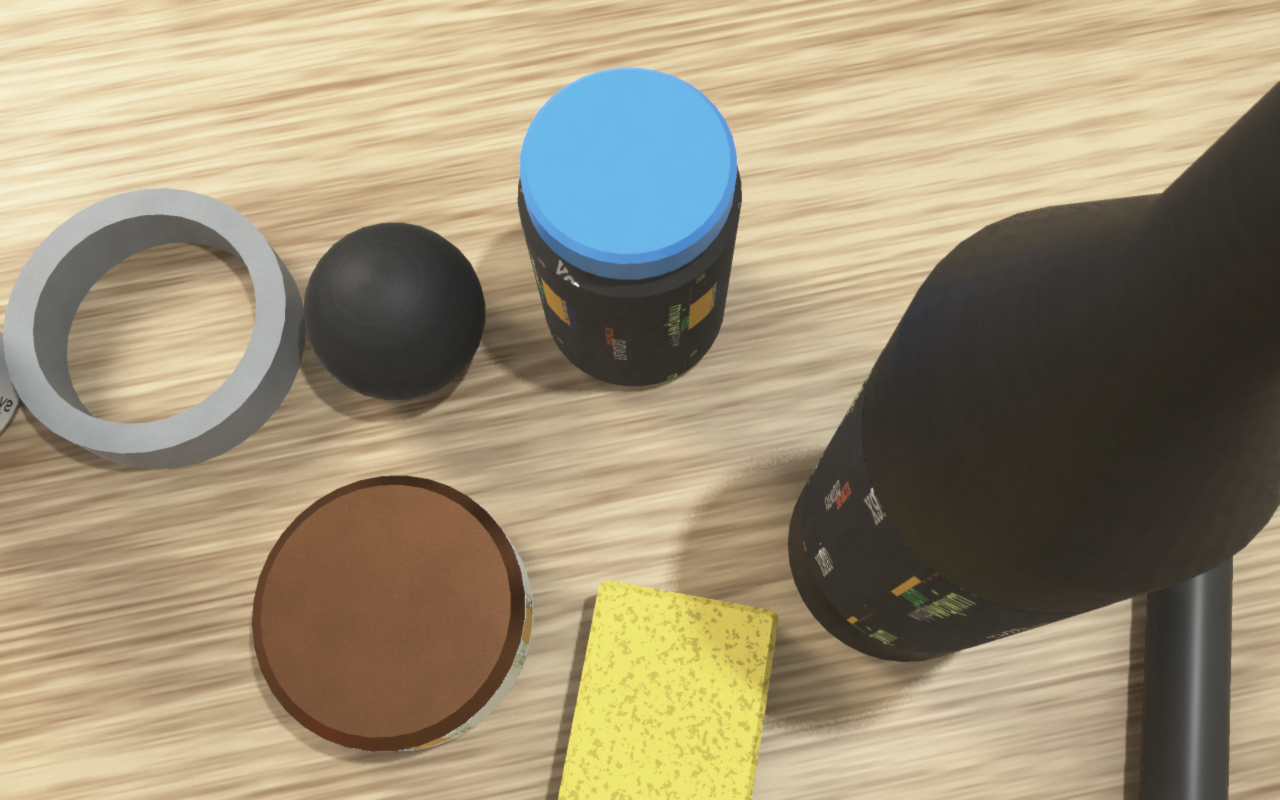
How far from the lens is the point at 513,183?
1.442 feet

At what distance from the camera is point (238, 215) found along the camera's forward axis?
1.348 ft

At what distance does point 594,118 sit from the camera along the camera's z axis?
32.2cm

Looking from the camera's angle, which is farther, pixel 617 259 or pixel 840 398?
pixel 840 398

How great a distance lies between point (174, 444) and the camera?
0.388 m

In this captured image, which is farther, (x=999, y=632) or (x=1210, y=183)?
(x=999, y=632)

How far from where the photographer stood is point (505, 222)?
0.435 metres

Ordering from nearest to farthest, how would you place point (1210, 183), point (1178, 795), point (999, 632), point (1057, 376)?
1. point (1210, 183)
2. point (1057, 376)
3. point (999, 632)
4. point (1178, 795)

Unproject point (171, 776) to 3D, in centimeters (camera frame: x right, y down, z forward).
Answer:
(-15.2, 12.2, 38.1)

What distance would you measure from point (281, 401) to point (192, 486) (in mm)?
42

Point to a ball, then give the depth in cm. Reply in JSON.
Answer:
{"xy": [394, 311], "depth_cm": 36.5}

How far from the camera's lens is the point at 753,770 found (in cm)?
35.5

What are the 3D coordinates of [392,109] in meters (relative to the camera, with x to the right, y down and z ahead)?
(-0.095, -0.111, 0.449)

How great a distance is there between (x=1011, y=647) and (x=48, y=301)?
1.147 feet

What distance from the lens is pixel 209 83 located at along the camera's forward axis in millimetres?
453

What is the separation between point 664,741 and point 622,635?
0.034 metres

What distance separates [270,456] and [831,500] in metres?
0.209

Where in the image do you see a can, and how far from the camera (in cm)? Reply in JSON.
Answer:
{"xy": [392, 615], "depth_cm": 36.0}

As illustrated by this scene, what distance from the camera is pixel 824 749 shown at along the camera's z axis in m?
0.381
